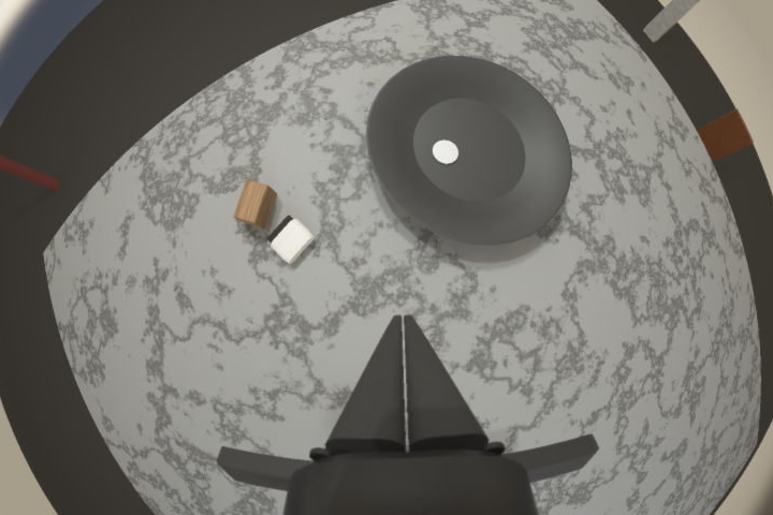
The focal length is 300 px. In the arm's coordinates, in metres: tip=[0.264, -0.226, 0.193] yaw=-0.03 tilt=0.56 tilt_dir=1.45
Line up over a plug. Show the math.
Plug: at (290, 238)
Going straight down, the gripper lands at: (393, 305)
Offset right in the picture ≈ -0.083 m
Offset up in the picture ≈ 0.056 m
Picture right, in the arm's axes = (cos(yaw), sin(yaw)) = (cos(-0.03), sin(-0.03)) = (1.000, -0.030)
Picture up, in the arm's axes = (-sin(yaw), cos(yaw)) = (0.030, 1.000)
Move = offset right × picture right + offset up × picture up = -0.083 × (1.000, -0.030) + 0.056 × (0.030, 1.000) = (-0.081, 0.058) m
New position = tip + move = (0.264, -0.226) + (-0.081, 0.058) = (0.183, -0.168) m
Distance to move = √((-0.081)² + 0.058²) = 0.100 m
Lined up before the move (within 0.02 m)? 0.100 ≥ 0.02, so no
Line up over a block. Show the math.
Block: at (254, 204)
Going straight down, the gripper lands at: (393, 305)
Offset right in the picture ≈ -0.112 m
Offset up in the picture ≈ 0.083 m
Picture right, in the arm's axes = (cos(yaw), sin(yaw)) = (cos(-0.03), sin(-0.03)) = (1.000, -0.030)
Picture up, in the arm's axes = (-sin(yaw), cos(yaw)) = (0.030, 1.000)
Move = offset right × picture right + offset up × picture up = -0.112 × (1.000, -0.030) + 0.083 × (0.030, 1.000) = (-0.110, 0.086) m
New position = tip + move = (0.264, -0.226) + (-0.110, 0.086) = (0.154, -0.140) m
Distance to move = √((-0.110)² + 0.086²) = 0.140 m
Lined up before the move (within 0.02 m)? 0.140 ≥ 0.02, so no
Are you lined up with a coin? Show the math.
Coin: at (445, 151)
Going straight down, the gripper lands at: (393, 305)
Offset right in the picture ≈ 0.049 m
Offset up in the picture ≈ 0.133 m
Picture right, in the arm's axes = (cos(yaw), sin(yaw)) = (cos(-0.03), sin(-0.03)) = (1.000, -0.030)
Picture up, in the arm's axes = (-sin(yaw), cos(yaw)) = (0.030, 1.000)
Move = offset right × picture right + offset up × picture up = 0.049 × (1.000, -0.030) + 0.133 × (0.030, 1.000) = (0.053, 0.132) m
New position = tip + move = (0.264, -0.226) + (0.053, 0.132) = (0.317, -0.094) m
Distance to move = √(0.053² + 0.132²) = 0.142 m
Lined up (within 0.02 m)? 0.142 ≥ 0.02, so no
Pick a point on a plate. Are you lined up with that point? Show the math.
Plate: at (490, 140)
Going straight down, the gripper lands at: (393, 305)
Offset right in the picture ≈ 0.095 m
Offset up in the picture ≈ 0.149 m
Picture right, in the arm's axes = (cos(yaw), sin(yaw)) = (cos(-0.03), sin(-0.03)) = (1.000, -0.030)
Picture up, in the arm's axes = (-sin(yaw), cos(yaw)) = (0.030, 1.000)
Move = offset right × picture right + offset up × picture up = 0.095 × (1.000, -0.030) + 0.149 × (0.030, 1.000) = (0.099, 0.146) m
New position = tip + move = (0.264, -0.226) + (0.099, 0.146) = (0.363, -0.080) m
Distance to move = √(0.099² + 0.146²) = 0.176 m
Lined up (within 0.02 m)? 0.176 ≥ 0.02, so no
